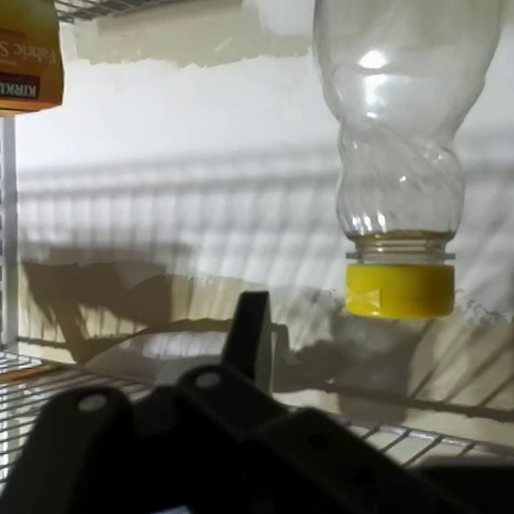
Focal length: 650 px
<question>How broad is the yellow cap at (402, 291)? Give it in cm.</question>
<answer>1.6 centimeters</answer>
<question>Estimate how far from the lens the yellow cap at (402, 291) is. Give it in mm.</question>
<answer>198 millimeters</answer>
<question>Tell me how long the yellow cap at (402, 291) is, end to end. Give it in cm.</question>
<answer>3.3 centimeters</answer>
